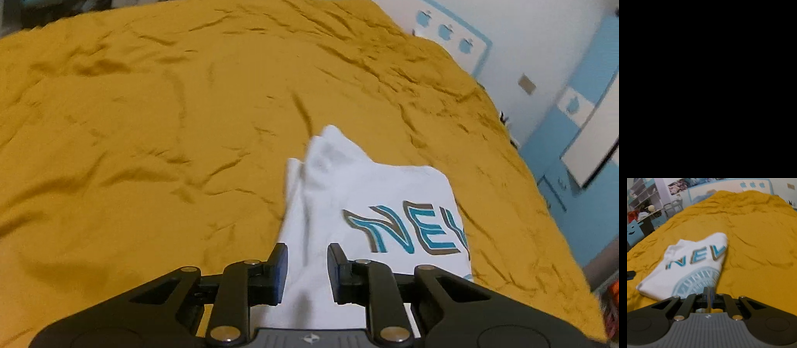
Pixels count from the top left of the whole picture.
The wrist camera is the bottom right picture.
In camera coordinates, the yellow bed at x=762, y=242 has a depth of 336 mm.
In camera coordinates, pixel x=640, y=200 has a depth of 1678 mm.
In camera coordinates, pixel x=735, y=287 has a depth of 223 mm.
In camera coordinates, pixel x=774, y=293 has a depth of 182 mm.
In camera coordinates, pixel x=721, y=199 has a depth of 1120 mm.
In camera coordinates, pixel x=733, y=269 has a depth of 269 mm.
